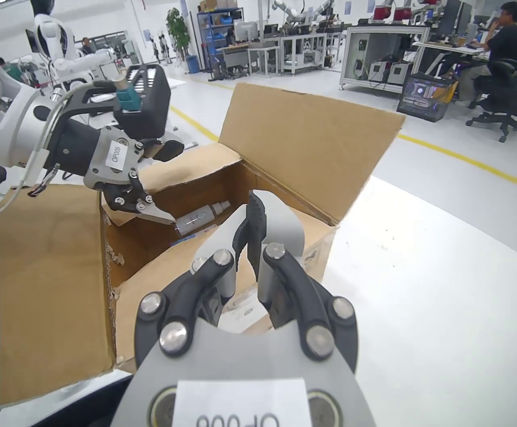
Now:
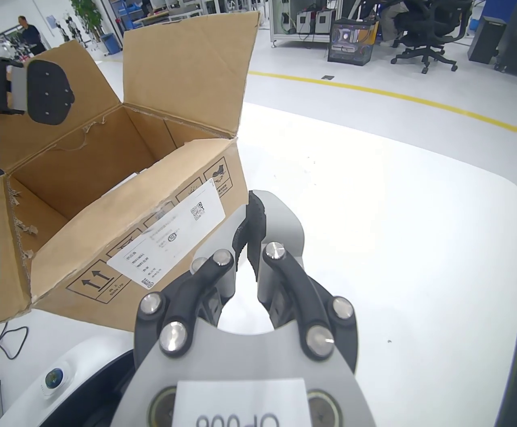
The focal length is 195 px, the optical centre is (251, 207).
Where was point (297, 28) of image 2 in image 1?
[369, 75]
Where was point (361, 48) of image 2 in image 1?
[435, 104]
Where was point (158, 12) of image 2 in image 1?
[239, 44]
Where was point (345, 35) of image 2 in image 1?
[419, 90]
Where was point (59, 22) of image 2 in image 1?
[153, 37]
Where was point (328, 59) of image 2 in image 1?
[398, 109]
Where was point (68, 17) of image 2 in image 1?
[161, 35]
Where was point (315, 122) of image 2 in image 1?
[393, 191]
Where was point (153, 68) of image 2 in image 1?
[259, 127]
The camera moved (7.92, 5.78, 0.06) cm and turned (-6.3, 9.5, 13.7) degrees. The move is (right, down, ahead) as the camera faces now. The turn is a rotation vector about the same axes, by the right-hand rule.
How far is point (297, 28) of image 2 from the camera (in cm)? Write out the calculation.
Match in image 1: (369, 75)
Lens distortion: too large to triangulate
Depth by eye ≈ 263.1 cm
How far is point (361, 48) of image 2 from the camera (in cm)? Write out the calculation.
Match in image 1: (435, 104)
Lens distortion: too large to triangulate
Depth by eye ≈ 206.9 cm
